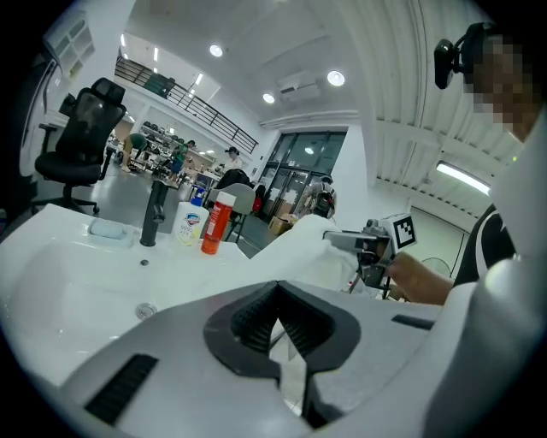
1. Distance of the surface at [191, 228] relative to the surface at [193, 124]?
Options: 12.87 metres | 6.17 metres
6.17 metres
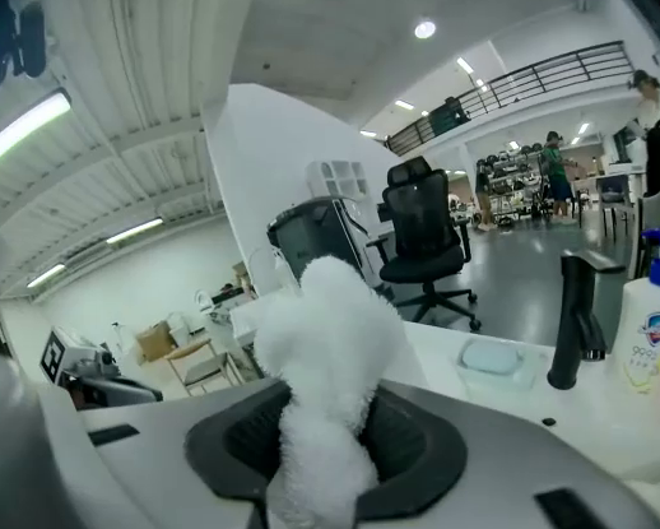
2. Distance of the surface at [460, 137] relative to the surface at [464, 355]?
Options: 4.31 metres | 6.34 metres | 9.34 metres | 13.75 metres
6.34 metres
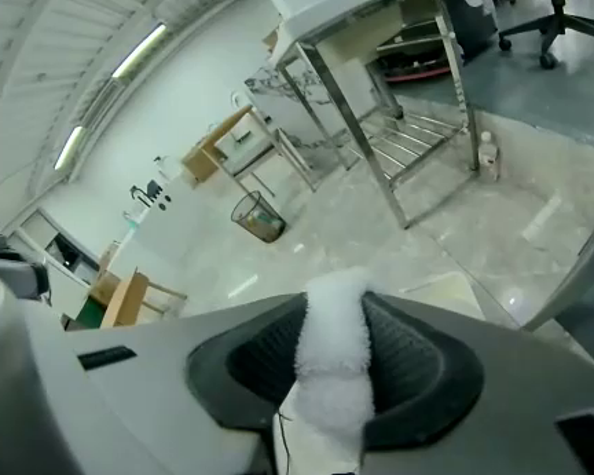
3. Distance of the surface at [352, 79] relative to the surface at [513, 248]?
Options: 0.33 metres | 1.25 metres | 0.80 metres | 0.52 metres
1.25 metres
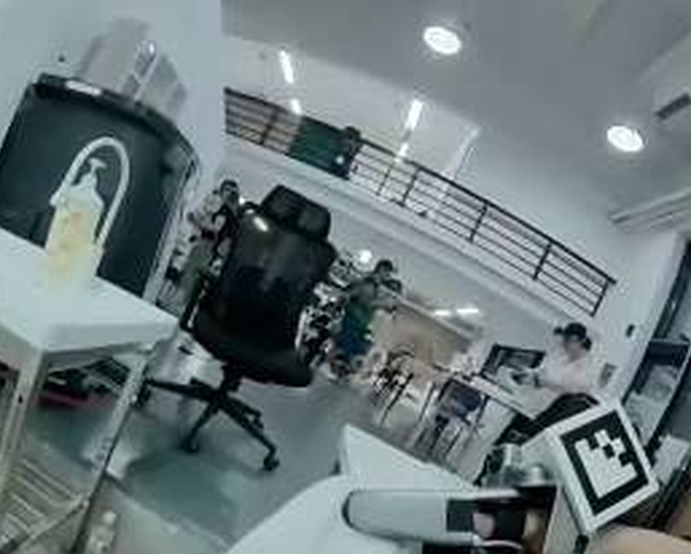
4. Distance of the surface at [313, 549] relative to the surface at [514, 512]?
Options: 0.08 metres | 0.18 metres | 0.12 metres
0.12 metres
